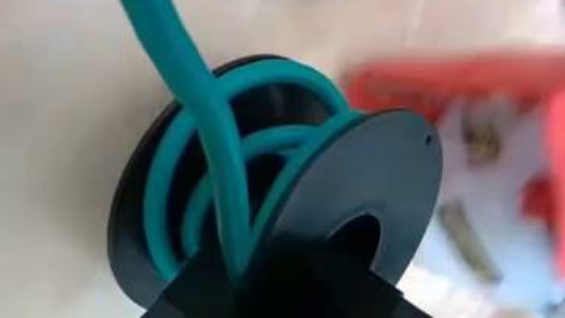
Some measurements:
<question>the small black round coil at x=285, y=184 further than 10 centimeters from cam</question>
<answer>No</answer>
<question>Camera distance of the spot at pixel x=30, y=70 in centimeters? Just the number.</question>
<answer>10.7</answer>
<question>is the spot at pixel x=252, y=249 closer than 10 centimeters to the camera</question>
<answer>Yes</answer>
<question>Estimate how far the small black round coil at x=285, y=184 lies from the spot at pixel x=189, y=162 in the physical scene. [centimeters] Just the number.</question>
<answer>4.3</answer>
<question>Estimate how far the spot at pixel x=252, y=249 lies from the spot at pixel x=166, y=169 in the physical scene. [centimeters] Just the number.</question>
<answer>4.3</answer>
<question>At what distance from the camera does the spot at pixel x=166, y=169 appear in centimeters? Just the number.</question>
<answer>11.4</answer>
